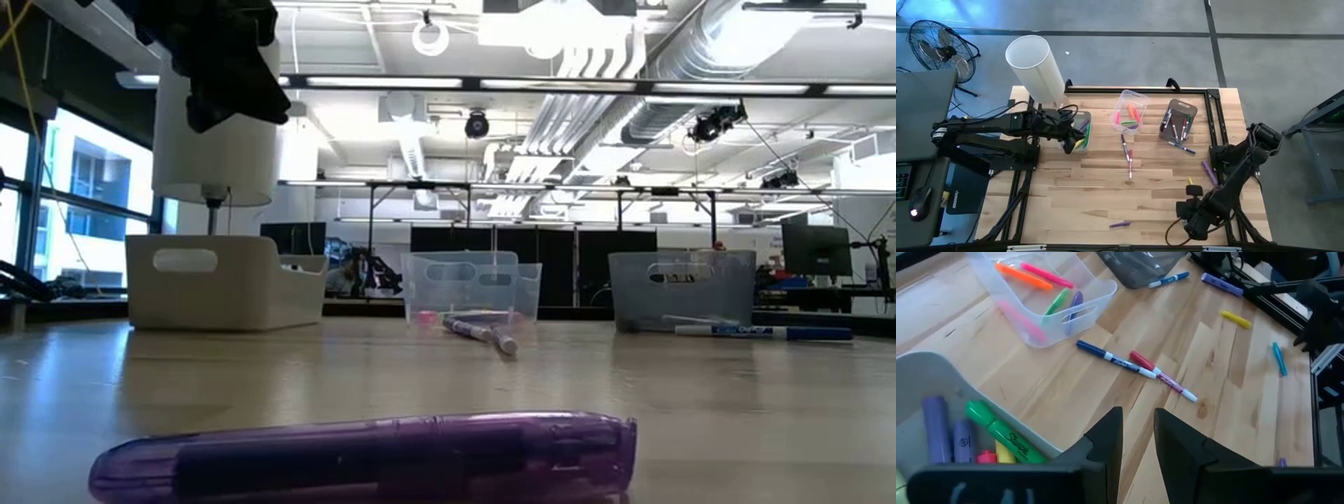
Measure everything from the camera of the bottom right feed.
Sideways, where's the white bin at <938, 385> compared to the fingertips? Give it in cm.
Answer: Left 19.6 cm.
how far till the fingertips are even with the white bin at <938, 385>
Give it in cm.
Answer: 11.4 cm.
